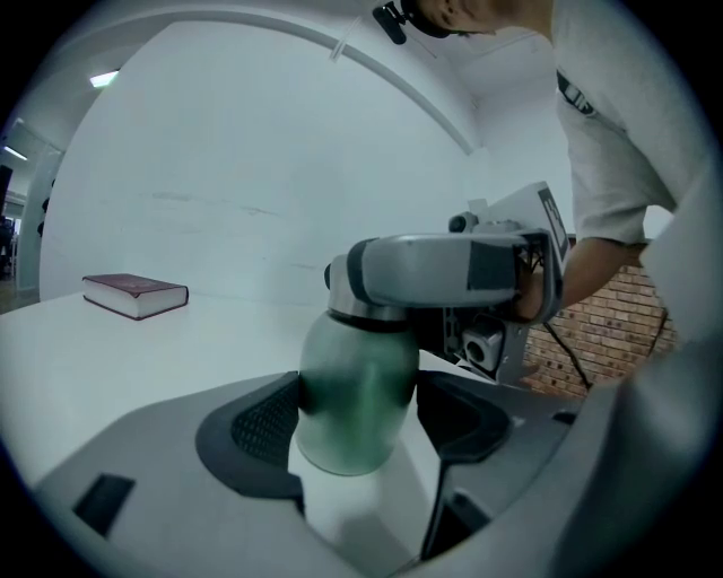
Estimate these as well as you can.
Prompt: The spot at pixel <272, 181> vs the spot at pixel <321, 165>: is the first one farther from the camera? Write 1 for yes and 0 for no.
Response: 0

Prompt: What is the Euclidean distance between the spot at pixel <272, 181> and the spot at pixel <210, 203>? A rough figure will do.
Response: Approximately 21 cm.

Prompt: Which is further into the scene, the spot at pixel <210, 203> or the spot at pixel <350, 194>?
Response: The spot at pixel <350, 194>.

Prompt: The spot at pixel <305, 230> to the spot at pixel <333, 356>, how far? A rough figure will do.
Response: Approximately 58 cm.

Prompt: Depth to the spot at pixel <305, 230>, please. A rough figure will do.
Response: Approximately 56 cm.

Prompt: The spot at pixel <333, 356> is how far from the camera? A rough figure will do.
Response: Approximately 7 cm.

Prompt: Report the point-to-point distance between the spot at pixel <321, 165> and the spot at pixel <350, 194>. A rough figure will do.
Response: Approximately 16 cm.

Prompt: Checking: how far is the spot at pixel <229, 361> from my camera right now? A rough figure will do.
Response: Approximately 46 cm.

